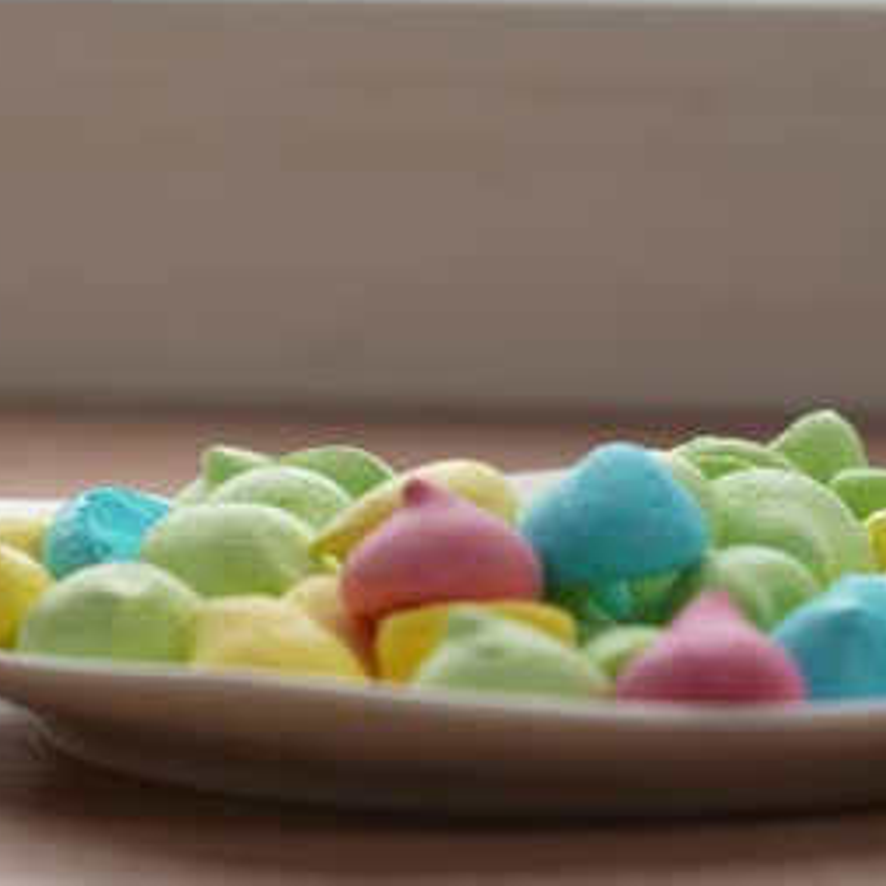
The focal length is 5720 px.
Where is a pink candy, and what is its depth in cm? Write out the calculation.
Position in the image: (435, 558)
Opposite edges: (341, 569), (530, 548)
Apparent size = sqrt((530 - 341)**2 + (569 - 548)**2) = 190 px
Physical size ~ 2.2 cm
Distance from the camera = focal length * physical size / apparent size = 5720 * 2.2 / 190 = 66.2 cm
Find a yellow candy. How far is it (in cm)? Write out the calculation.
Position in the image: (393, 492)
Opposite edges: (313, 537), (506, 478)
Apparent size = sqrt((506 - 313)**2 + (537 - 478)**2) = 202 px
Physical size ~ 2.5 cm
Distance from the camera = focal length * physical size / apparent size = 5720 * 2.5 / 202 = 70.8 cm
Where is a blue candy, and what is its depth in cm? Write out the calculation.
Position in the image: (614, 520)
Opposite edges: (527, 534), (702, 509)
Apparent size = sqrt((702 - 527)**2 + (534 - 509)**2) = 177 px
Physical size ~ 2.1 cm
Distance from the camera = focal length * physical size / apparent size = 5720 * 2.1 / 177 = 67.9 cm
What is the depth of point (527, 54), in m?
0.99
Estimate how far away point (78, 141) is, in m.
1.00
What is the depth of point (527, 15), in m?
0.99
